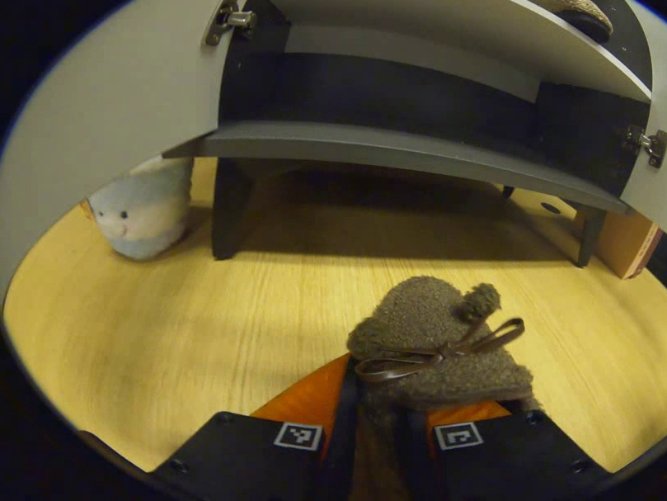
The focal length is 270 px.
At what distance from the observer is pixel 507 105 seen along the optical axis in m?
0.38

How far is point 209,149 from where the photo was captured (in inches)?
8.80

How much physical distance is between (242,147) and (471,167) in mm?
233

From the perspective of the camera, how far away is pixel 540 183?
0.23m

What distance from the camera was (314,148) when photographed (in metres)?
0.23

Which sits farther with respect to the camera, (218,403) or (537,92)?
(537,92)

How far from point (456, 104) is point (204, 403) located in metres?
0.61

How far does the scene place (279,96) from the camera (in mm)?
399

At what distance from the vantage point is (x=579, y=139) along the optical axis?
0.933 feet

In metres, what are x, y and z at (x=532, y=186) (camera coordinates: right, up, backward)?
(0.230, 0.085, -0.237)

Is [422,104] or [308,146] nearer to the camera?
[308,146]

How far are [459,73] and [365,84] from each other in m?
0.19

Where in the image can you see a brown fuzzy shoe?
(430, 336)

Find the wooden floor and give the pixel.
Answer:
[182, 327]

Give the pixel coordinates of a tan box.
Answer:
(628, 246)

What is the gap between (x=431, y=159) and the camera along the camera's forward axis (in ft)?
0.77

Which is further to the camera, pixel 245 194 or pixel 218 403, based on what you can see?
pixel 245 194

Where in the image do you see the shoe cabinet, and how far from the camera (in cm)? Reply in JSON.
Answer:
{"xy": [390, 151], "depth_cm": 23.4}

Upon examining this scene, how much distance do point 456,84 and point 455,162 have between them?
0.30 metres

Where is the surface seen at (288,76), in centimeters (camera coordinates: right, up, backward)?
(-9.5, 34.2, -36.7)

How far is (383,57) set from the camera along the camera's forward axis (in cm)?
34.4

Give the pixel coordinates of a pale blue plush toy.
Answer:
(142, 211)
